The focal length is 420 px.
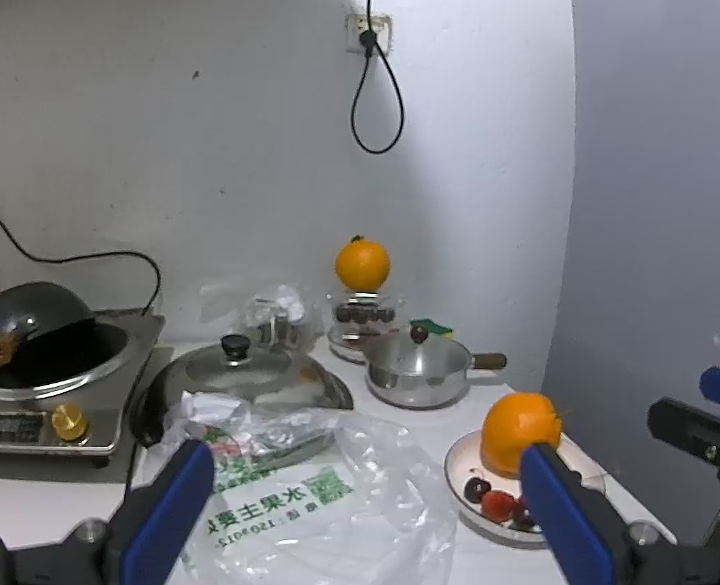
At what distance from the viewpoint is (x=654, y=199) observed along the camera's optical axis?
0.52 m

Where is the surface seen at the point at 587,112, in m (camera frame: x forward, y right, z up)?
(0.629, 0.409, 0.340)

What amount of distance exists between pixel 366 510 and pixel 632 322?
511mm

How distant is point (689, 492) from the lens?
0.43m

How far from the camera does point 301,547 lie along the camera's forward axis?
32.7 centimetres

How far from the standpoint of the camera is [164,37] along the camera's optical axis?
63.8 cm

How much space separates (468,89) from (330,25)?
32.2 cm

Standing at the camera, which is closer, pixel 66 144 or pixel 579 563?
pixel 579 563

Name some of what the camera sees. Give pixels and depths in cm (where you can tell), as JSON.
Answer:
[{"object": "dark wok", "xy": [38, 312], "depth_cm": 49.3}, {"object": "steel saucepan", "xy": [417, 370], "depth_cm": 60.6}, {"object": "clear plastic bag", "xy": [325, 540]}, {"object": "lidded pan", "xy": [244, 370], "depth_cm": 53.5}]

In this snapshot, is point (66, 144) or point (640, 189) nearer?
point (640, 189)

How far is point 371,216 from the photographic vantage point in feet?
2.74

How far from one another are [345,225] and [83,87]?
62.5 cm

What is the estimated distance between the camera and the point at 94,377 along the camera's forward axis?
445 millimetres

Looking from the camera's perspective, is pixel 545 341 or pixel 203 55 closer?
pixel 203 55

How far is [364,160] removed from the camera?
0.80m

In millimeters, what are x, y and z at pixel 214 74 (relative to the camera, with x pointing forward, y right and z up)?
(688, -275, 424)

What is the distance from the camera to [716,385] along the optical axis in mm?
154

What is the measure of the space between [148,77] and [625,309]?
0.96 meters
